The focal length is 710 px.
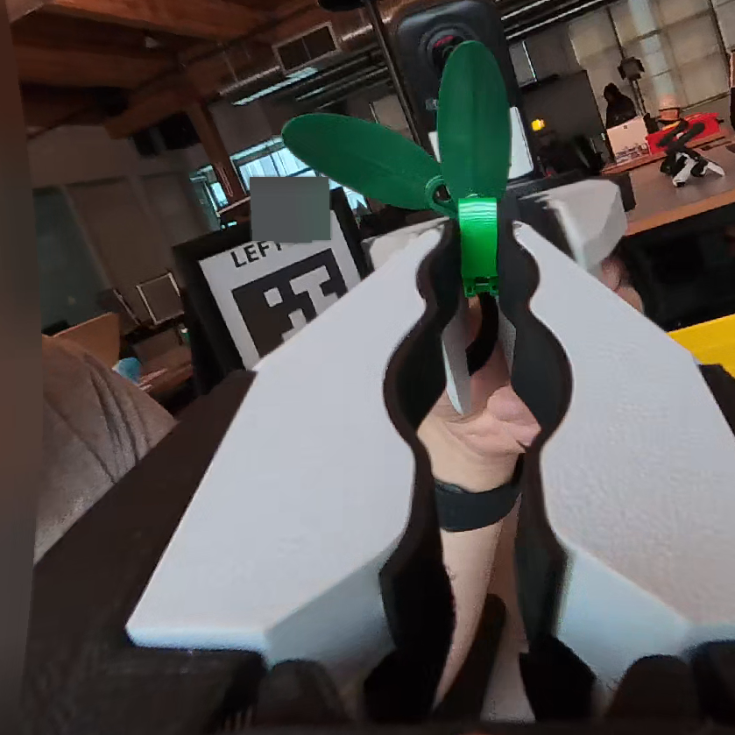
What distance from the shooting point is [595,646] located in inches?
2.81

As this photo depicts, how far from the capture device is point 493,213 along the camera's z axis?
0.13m

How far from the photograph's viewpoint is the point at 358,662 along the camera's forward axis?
7.6 centimetres

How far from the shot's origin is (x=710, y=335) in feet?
2.23

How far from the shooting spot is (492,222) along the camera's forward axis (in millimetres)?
134

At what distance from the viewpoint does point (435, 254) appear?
0.391ft

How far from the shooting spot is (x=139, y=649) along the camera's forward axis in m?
0.07

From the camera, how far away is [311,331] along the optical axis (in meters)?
0.10

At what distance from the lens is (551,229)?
162 mm
